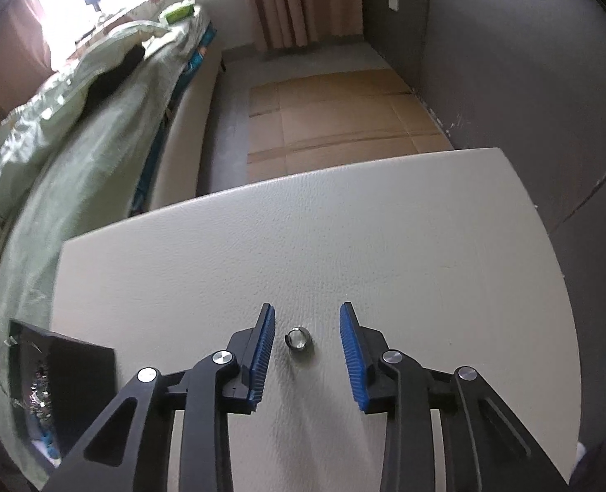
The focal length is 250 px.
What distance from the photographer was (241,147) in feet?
2.75

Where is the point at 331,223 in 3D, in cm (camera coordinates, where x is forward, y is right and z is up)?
(15.1, 1.7, 1.3)

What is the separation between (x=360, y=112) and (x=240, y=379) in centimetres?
95.4

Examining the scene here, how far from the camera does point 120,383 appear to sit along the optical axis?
126 millimetres

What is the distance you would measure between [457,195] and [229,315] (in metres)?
0.16

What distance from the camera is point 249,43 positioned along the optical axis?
1.11 m

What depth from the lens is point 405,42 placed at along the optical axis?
73.4cm

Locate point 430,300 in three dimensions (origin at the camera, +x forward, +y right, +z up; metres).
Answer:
(0.124, 0.069, -0.030)

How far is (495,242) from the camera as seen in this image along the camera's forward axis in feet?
0.42

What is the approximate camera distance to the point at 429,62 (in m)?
0.64

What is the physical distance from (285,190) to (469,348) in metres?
0.15

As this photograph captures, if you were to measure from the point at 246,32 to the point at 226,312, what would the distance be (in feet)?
5.14

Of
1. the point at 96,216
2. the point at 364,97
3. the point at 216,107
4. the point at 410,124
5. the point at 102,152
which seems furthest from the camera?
the point at 216,107

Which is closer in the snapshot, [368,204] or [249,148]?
[368,204]

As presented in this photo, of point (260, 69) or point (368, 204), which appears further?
point (260, 69)

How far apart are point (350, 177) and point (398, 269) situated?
0.228ft

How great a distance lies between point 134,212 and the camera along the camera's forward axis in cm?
37.0

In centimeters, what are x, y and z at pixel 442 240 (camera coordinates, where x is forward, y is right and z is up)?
(13.5, 8.3, 0.4)

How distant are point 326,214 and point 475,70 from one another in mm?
708

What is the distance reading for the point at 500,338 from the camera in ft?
0.34

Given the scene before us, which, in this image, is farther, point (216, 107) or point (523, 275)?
point (216, 107)

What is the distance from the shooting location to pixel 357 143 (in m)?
0.77

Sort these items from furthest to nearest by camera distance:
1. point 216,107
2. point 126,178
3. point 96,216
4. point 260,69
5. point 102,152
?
point 260,69
point 216,107
point 126,178
point 102,152
point 96,216
